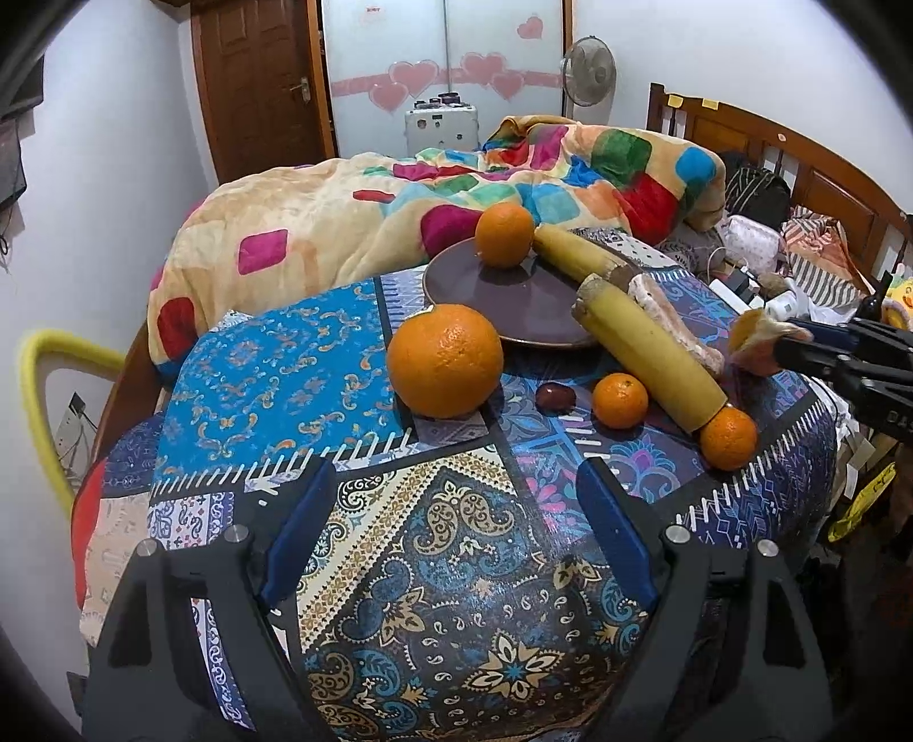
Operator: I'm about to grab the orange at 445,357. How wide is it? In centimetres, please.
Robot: 6.4
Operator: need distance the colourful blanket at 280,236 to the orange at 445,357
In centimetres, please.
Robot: 47.9
